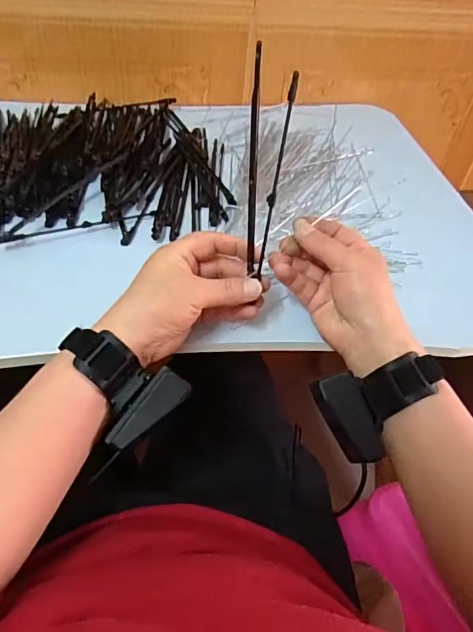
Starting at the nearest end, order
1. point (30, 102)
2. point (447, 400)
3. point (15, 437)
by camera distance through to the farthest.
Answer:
point (15, 437)
point (447, 400)
point (30, 102)

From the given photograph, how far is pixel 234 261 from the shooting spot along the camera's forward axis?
40.8cm

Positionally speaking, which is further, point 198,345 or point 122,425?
point 198,345

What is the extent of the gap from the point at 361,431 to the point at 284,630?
0.16 meters

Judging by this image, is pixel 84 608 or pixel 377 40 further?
pixel 377 40

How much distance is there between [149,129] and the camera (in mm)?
645

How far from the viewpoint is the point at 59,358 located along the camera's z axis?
337mm

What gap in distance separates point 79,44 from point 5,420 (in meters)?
0.56

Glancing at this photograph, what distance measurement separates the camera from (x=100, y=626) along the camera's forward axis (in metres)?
0.24

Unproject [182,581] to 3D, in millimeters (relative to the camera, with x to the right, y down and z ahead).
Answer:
(-33, 162, 290)

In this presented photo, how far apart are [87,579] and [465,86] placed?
0.86m

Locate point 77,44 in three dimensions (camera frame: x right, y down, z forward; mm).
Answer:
(-216, -370, 645)

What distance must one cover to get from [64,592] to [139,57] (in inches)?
25.82

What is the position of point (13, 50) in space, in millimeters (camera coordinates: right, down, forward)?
(-299, -355, 634)

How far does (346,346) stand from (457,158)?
24.98 inches

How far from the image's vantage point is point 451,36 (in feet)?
2.37

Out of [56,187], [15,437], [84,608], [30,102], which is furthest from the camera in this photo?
[30,102]

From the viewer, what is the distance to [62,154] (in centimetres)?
53.7

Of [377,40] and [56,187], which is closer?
[56,187]

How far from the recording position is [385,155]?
0.65 meters

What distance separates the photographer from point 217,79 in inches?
27.30

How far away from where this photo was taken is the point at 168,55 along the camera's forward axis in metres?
0.67

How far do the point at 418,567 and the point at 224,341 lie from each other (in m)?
0.25
